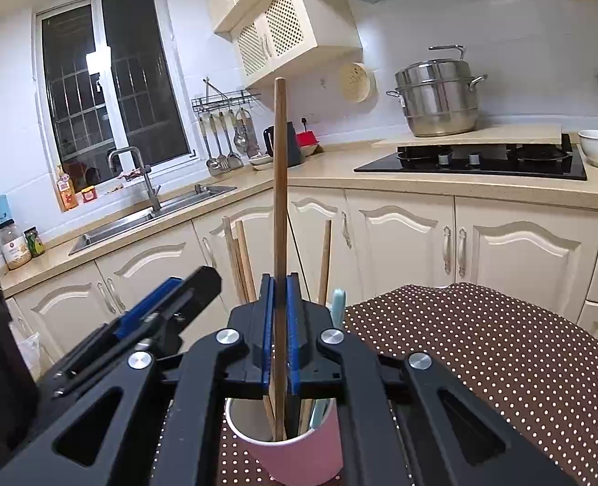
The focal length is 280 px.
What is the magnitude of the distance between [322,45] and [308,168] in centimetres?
59.4

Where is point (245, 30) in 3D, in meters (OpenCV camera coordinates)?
(-0.312, -1.288, 1.352)

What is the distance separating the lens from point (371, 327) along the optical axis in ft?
1.27

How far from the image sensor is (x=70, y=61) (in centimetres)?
102.7

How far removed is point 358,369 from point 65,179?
5.669 ft

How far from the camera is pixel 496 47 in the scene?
2.276 feet

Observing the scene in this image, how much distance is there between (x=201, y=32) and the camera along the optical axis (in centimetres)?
138.1

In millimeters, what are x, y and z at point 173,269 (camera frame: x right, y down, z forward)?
(-502, 115, 1059)

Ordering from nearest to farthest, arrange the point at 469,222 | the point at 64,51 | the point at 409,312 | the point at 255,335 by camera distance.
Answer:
1. the point at 255,335
2. the point at 409,312
3. the point at 469,222
4. the point at 64,51

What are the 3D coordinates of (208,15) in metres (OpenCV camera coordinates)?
(-0.592, -1.511, 1.365)

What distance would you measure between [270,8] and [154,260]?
137.2cm

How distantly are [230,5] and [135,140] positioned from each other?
1.00 meters

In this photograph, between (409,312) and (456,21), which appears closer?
(409,312)

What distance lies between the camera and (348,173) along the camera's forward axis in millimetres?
975

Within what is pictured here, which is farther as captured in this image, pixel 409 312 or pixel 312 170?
pixel 312 170

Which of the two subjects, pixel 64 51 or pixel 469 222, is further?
pixel 64 51

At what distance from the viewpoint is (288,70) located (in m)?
1.39

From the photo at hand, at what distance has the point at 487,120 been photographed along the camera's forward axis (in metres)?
0.89

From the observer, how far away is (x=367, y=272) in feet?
3.43

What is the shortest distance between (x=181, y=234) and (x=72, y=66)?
137.3 centimetres

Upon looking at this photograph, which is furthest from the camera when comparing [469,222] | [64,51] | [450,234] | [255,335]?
[64,51]

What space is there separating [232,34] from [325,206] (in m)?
1.41

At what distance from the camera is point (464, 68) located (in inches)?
25.96
